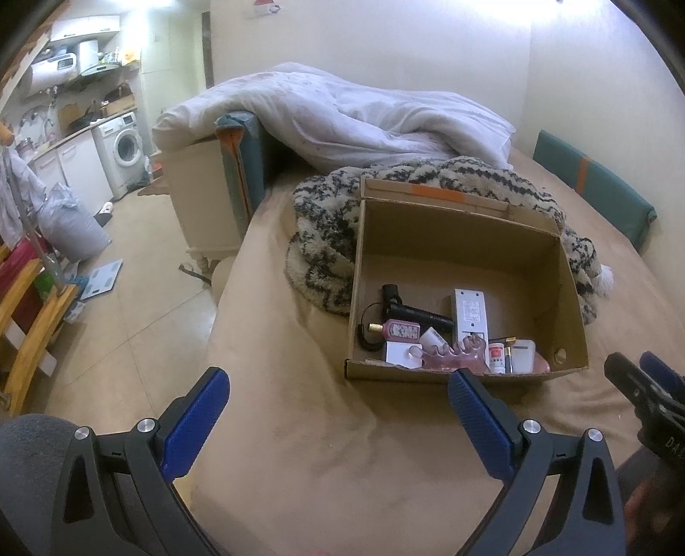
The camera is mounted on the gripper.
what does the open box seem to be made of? it looks like it's made of cardboard.
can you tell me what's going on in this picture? a gripper's blue-padded jaws are in front of a bed with an open box of small items on it, with a kitchen area and wooden steps off to the left.
Is the separation between the point at (375, 327) and the camera under 6.9 in? Return a boolean. False
Compare the surface at (377, 221) with the surface at (229, 107): which one is closer to the camera? The surface at (377, 221)
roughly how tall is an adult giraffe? an adult giraffe is usually around 4.5 to 5.5 metres tall.
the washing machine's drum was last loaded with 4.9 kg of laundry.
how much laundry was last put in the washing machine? 4.9 kg
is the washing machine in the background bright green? no, it's white
Report the depth value at the surface at (507, 342). (Unit: inches) About 11 in
